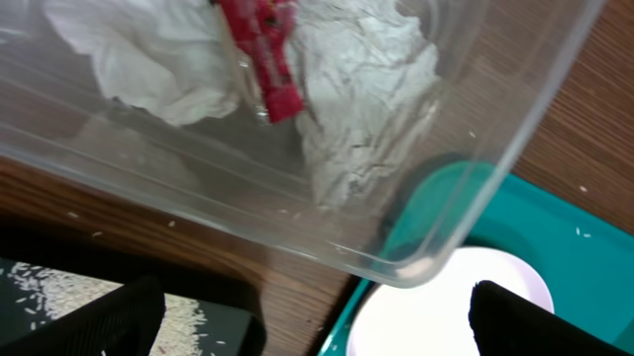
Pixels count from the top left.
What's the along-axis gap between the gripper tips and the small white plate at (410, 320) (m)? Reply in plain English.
Something like 0.130m.
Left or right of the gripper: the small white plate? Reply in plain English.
right
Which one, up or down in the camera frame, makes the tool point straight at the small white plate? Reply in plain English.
Head down to aim at the small white plate.
